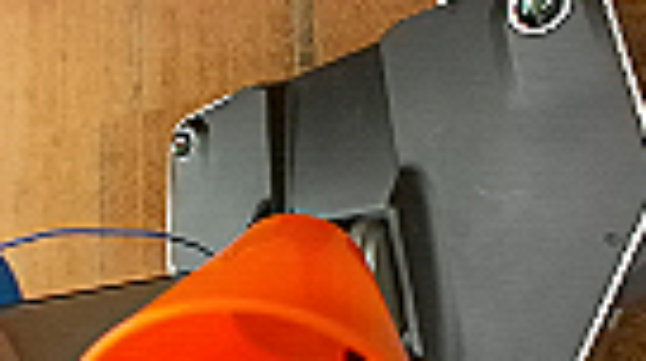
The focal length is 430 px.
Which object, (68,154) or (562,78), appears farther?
(68,154)

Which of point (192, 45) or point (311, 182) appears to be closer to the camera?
point (311, 182)

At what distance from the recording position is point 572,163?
41.9 cm

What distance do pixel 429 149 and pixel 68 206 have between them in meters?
1.344

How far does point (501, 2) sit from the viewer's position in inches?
18.35

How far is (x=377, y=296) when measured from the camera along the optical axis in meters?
0.132

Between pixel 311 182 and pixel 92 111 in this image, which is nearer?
pixel 311 182

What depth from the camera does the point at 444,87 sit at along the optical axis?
490mm

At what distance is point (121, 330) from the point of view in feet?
0.317

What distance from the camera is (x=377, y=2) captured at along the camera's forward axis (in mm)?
851

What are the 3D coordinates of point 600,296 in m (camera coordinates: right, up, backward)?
(0.254, -0.107, -0.398)

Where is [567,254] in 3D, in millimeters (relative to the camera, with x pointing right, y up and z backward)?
(236, -71, -418)

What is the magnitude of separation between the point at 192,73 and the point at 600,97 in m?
0.969

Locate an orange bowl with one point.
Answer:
(263, 315)

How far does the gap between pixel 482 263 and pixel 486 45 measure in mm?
239

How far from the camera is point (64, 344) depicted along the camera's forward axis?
259 mm

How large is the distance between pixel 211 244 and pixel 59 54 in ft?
4.103

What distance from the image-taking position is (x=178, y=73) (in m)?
1.159
